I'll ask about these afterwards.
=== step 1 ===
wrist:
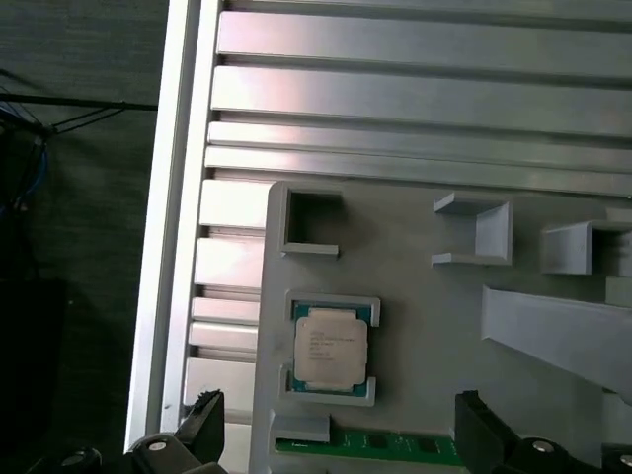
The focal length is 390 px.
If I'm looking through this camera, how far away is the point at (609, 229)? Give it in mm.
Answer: The camera is 211 mm from the point at (609, 229).
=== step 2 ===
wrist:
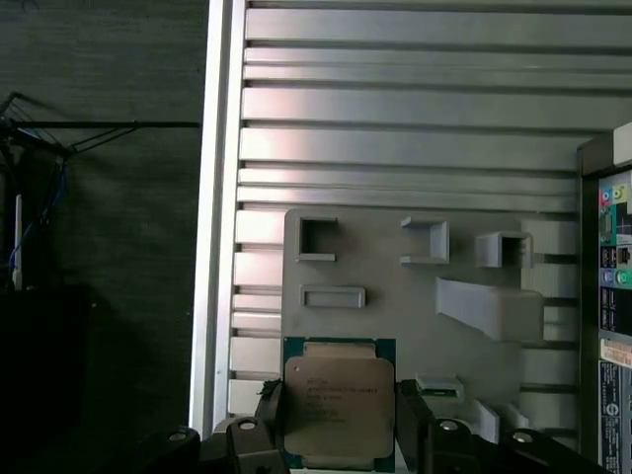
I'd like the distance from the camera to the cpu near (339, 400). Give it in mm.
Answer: The depth is 152 mm.
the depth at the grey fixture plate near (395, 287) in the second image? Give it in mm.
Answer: Looks like 359 mm.
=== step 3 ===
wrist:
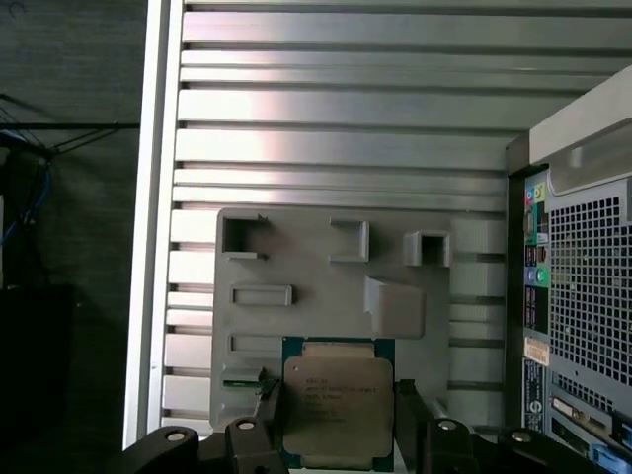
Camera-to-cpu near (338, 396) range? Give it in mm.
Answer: Close to 151 mm.
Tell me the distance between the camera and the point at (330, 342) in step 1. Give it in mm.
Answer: I'd estimate 234 mm.
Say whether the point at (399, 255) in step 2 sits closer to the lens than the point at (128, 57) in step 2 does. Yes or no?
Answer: Yes.
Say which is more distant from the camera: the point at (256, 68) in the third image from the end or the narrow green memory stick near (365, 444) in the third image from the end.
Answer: The point at (256, 68) in the third image from the end is the more distant one.
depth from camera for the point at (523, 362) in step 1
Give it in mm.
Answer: Approximately 244 mm.
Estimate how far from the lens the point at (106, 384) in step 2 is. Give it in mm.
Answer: About 1203 mm from the camera.
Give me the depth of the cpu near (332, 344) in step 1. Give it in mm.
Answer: Around 234 mm.
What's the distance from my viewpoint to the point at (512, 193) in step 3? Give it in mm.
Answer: 349 mm, roughly.
